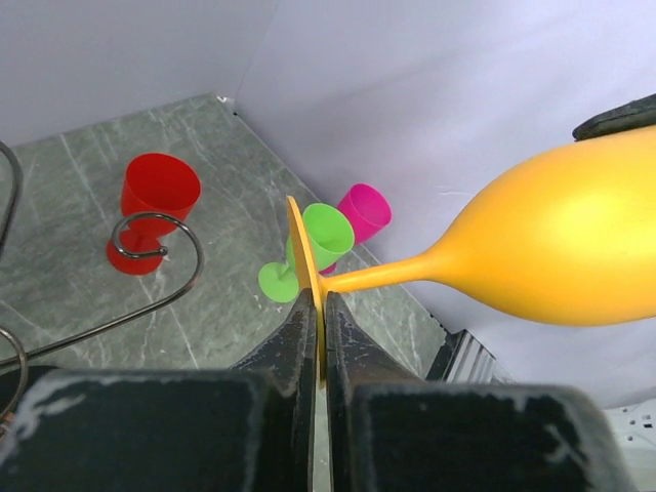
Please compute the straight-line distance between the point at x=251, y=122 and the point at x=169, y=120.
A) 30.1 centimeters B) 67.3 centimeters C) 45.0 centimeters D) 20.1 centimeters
D
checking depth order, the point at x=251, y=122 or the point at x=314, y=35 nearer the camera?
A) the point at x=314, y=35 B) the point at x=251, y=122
A
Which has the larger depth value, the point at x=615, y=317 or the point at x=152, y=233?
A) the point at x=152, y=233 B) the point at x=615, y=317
A
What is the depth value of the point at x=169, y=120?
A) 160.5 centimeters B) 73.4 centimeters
B
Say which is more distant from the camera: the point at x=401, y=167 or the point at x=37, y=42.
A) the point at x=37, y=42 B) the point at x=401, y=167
B
